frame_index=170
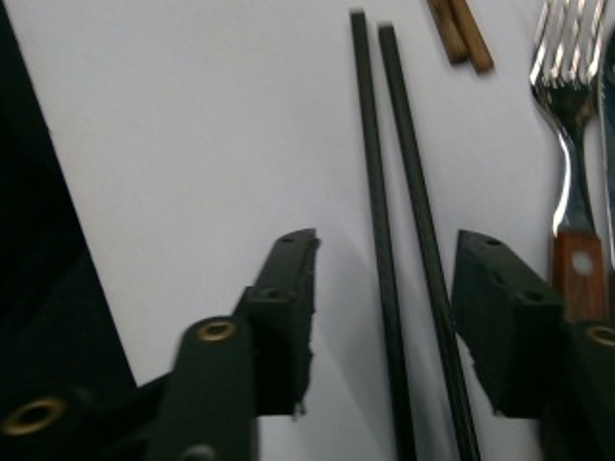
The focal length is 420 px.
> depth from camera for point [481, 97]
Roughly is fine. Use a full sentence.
In camera coordinates, point [481, 97] has a depth of 15 cm.
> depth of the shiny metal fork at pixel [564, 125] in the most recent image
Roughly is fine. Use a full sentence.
The camera is separated from the shiny metal fork at pixel [564, 125] in the most recent image by 14 cm.
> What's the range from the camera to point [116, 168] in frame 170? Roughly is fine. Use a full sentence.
Relative to the camera, point [116, 168] in frame 170 sits at a depth of 15 cm.
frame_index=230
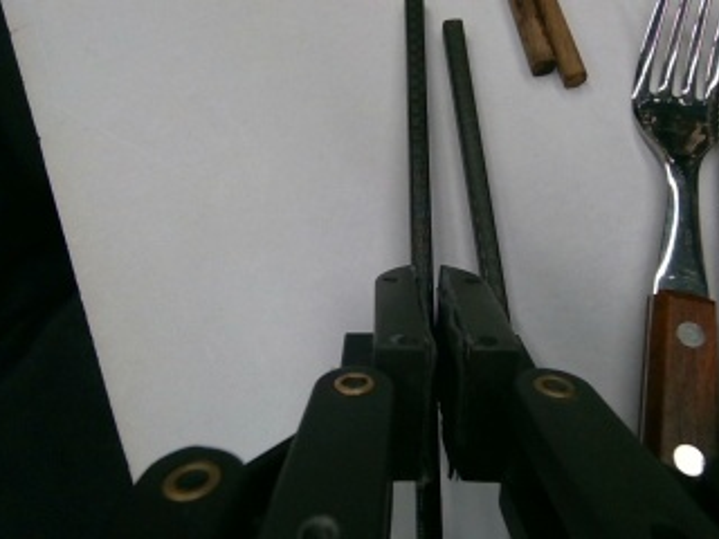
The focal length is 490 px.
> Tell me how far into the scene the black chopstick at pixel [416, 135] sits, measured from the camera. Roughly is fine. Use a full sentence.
From where the picture was taken, the black chopstick at pixel [416, 135] is about 14 cm away.
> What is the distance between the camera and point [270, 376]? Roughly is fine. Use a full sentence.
The picture puts point [270, 376] at a depth of 12 cm.
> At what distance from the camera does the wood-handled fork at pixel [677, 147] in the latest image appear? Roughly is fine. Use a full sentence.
The z-distance from the camera to the wood-handled fork at pixel [677, 147] in the latest image is 13 cm.
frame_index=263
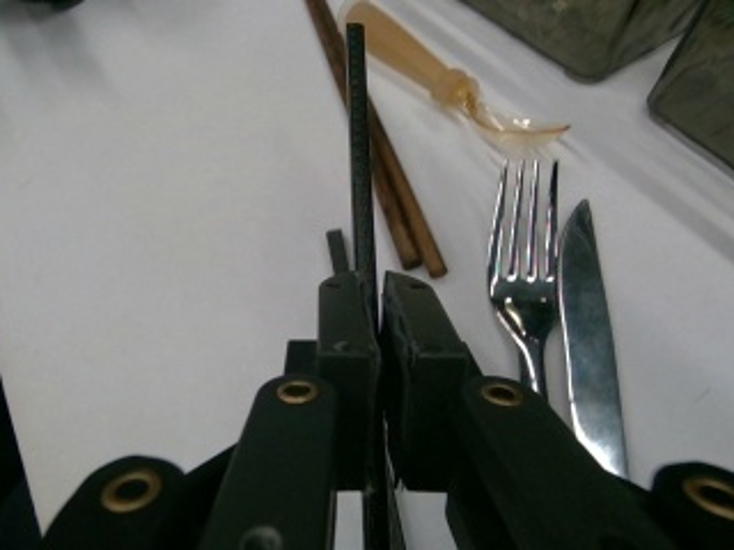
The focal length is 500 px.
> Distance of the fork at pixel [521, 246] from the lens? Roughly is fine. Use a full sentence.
Along the camera's viewing axis, the fork at pixel [521, 246] is 19 cm out.
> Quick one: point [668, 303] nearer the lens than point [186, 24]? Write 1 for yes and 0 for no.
1
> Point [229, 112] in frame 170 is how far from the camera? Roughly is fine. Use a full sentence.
The range from the camera to point [229, 112] in frame 170 is 16 cm.
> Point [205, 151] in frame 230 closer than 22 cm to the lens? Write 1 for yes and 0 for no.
1
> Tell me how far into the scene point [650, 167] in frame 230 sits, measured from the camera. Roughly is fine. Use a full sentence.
The camera is separated from point [650, 167] in frame 230 by 13 cm.
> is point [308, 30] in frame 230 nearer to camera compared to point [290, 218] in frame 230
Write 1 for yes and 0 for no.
0
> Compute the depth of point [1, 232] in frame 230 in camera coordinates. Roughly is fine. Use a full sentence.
The distance between the lens and point [1, 232] in frame 230 is 23 cm.
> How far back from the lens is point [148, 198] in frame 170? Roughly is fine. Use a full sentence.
Point [148, 198] in frame 170 lies at roughly 15 cm from the camera.
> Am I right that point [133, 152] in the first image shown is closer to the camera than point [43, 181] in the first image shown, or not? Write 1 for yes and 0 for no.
1
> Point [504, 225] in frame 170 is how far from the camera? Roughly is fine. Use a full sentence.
From where the picture was taken, point [504, 225] in frame 170 is about 13 cm away.
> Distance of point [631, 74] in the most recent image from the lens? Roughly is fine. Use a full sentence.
The picture puts point [631, 74] in the most recent image at a depth of 23 cm.
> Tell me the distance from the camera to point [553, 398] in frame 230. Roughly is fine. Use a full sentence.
Point [553, 398] in frame 230 sits 6 cm from the camera.
